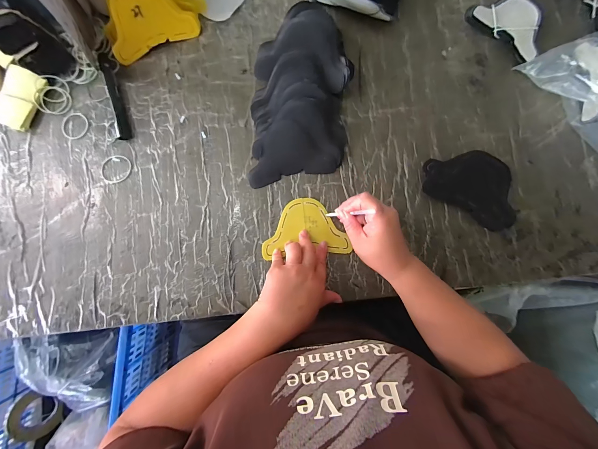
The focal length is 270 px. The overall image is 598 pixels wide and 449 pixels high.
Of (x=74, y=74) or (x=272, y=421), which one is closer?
(x=272, y=421)

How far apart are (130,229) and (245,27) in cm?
38.7

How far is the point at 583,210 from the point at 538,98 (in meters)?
0.201

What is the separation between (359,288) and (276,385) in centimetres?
19.9

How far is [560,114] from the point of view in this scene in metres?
0.461

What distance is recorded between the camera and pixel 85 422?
702 mm

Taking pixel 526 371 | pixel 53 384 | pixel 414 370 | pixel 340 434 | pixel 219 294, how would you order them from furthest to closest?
pixel 53 384
pixel 219 294
pixel 526 371
pixel 414 370
pixel 340 434

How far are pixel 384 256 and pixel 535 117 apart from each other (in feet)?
1.244

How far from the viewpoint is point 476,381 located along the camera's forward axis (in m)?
0.316

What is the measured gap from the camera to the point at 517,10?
45.6cm

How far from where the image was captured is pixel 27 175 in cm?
42.9

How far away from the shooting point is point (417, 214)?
43.9 centimetres

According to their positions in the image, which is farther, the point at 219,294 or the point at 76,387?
the point at 76,387

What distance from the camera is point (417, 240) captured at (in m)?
0.434

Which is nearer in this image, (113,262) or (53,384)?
(113,262)

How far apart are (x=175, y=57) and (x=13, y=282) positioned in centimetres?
42.8

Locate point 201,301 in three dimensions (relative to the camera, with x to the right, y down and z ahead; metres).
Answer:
(-0.149, 0.116, 0.413)

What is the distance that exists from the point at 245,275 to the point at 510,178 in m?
0.456

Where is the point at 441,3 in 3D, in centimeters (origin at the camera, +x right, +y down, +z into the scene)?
(25.0, -38.8, 47.6)

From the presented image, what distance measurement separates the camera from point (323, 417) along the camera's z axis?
24.4 cm

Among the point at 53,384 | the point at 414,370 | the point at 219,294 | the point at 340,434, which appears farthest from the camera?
the point at 53,384

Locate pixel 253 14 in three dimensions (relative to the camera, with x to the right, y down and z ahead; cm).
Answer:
(-7.8, -36.1, 46.7)

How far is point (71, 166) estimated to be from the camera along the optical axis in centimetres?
43.2
